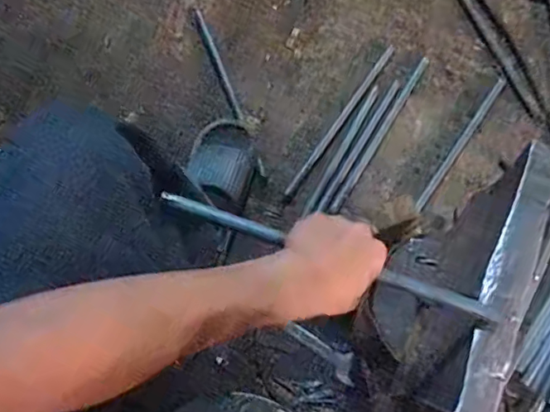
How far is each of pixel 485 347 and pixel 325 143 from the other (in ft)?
1.562

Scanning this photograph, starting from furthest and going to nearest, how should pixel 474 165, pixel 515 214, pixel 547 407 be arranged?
pixel 474 165 > pixel 547 407 > pixel 515 214

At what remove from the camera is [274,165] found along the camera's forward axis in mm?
883

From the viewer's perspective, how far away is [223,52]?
936 mm

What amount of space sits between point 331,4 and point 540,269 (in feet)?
1.920

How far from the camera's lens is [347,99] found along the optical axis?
0.925 metres

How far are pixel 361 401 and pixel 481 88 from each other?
58.1 centimetres

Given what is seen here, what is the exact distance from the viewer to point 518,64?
96.8 cm

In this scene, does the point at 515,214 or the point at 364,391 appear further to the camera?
the point at 364,391

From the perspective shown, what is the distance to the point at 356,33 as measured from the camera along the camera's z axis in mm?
955

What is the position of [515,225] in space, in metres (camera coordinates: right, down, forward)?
(0.246, 0.020, 0.544)

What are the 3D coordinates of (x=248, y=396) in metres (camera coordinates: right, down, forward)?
(-0.042, 0.295, 0.809)

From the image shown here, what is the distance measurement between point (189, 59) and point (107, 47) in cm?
14.6

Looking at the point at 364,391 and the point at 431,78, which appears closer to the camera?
the point at 364,391

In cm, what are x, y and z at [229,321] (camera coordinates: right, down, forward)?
(-3.3, 8.3, 37.5)

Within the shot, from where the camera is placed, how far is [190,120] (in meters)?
0.889

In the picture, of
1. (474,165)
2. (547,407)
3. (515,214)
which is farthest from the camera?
(474,165)

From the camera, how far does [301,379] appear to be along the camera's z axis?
2.756 ft

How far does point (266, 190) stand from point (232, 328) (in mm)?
511

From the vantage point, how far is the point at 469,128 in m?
0.928

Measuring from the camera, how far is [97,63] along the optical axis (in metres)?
0.904

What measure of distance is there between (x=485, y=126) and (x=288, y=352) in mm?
521

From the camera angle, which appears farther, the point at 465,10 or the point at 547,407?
the point at 465,10
